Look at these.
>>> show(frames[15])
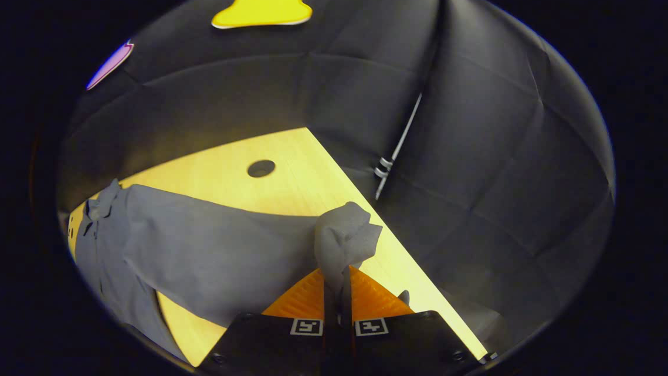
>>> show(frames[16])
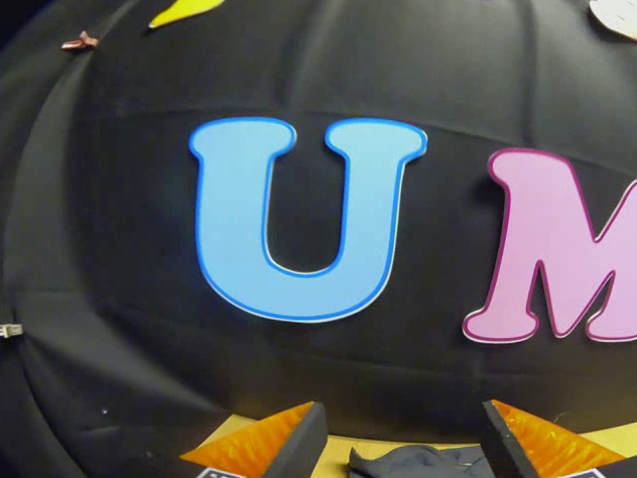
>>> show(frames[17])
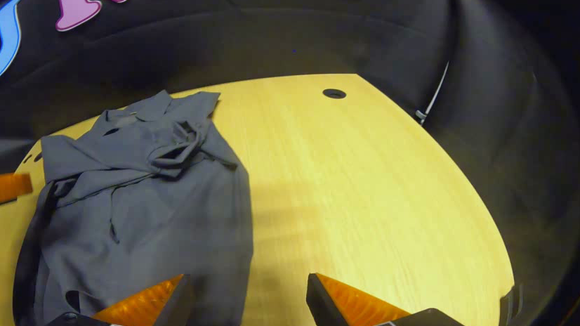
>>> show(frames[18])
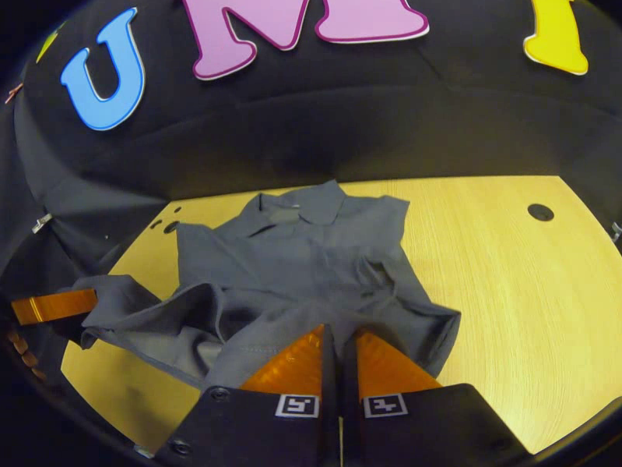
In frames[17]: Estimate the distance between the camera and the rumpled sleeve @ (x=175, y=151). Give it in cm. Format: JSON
{"value_cm": 27.8}
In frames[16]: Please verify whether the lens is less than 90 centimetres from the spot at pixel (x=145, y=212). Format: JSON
{"value": true}
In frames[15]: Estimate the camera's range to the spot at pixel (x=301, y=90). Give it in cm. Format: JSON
{"value_cm": 34.8}
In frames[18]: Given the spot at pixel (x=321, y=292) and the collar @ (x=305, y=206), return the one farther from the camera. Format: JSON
{"value": "collar @ (x=305, y=206)"}
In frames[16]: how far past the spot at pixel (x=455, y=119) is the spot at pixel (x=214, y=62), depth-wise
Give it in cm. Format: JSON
{"value_cm": 7.9}
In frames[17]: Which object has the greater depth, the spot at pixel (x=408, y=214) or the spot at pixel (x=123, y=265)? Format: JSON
{"value": "spot at pixel (x=408, y=214)"}
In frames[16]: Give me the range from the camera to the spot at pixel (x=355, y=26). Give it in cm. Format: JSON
{"value_cm": 39.4}
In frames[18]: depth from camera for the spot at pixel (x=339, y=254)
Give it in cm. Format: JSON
{"value_cm": 35.0}
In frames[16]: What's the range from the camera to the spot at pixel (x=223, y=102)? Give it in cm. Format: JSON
{"value_cm": 44.8}
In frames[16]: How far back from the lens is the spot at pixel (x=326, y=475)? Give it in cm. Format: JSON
{"value_cm": 43.8}
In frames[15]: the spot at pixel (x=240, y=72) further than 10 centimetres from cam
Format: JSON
{"value": true}
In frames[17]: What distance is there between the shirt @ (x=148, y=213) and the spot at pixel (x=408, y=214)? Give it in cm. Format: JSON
{"value_cm": 33.6}
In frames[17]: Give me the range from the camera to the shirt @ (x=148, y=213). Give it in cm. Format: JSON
{"value_cm": 23.6}
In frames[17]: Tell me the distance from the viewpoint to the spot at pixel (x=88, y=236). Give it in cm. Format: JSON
{"value_cm": 19.2}
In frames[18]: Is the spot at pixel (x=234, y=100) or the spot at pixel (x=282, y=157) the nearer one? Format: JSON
{"value": "spot at pixel (x=234, y=100)"}
